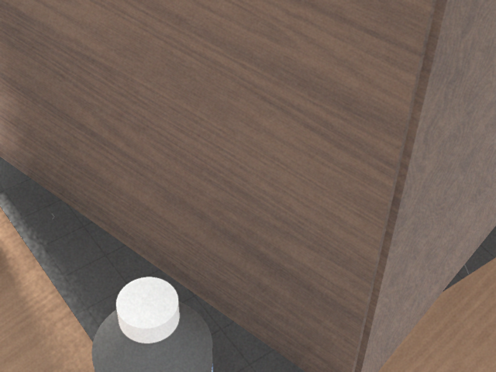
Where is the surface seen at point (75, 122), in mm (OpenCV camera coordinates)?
(-111, -41, 547)

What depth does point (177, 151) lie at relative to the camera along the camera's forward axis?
0.486 metres

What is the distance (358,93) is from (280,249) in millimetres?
138

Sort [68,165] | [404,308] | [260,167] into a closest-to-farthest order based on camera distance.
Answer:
[260,167], [404,308], [68,165]

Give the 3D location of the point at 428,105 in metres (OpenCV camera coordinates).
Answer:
(0.075, -0.034, 0.354)

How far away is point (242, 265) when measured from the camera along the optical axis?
0.514 meters

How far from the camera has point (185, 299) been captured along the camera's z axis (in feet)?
1.889

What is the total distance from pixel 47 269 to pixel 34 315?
37 mm

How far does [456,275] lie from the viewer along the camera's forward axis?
594 millimetres

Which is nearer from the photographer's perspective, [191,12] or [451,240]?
[191,12]

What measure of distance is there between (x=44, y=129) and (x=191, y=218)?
13.5 centimetres

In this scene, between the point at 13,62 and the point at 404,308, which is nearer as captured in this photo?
the point at 404,308

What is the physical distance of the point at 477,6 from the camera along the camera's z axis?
0.341 meters

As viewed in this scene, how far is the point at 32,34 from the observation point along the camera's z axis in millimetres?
517

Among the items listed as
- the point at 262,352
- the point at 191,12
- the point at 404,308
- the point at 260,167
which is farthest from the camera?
the point at 262,352

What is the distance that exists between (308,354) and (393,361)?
61 mm

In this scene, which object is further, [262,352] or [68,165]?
[68,165]

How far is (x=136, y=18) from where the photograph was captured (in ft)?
1.434

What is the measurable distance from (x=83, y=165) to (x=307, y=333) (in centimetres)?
19.1

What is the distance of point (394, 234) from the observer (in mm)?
410

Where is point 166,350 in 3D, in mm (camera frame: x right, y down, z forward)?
(-40, 81, 419)

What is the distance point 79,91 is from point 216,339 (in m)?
0.182

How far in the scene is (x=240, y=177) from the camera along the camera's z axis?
1.506 feet
